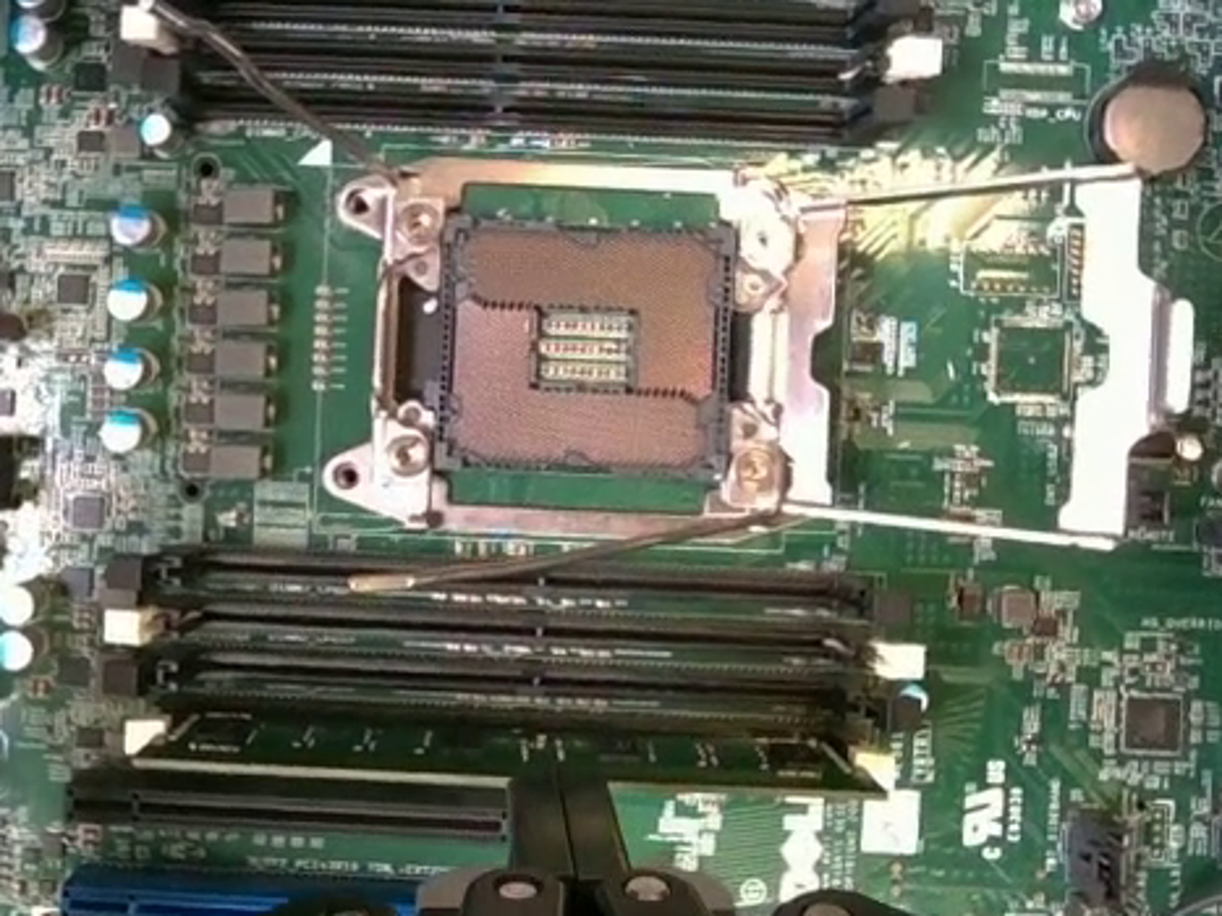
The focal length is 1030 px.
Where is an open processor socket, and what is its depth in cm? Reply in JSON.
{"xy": [584, 352], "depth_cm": 21.2}
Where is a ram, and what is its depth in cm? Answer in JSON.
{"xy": [482, 749], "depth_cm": 19.5}
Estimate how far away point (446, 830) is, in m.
0.208
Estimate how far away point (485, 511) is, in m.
0.212
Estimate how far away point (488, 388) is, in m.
0.211
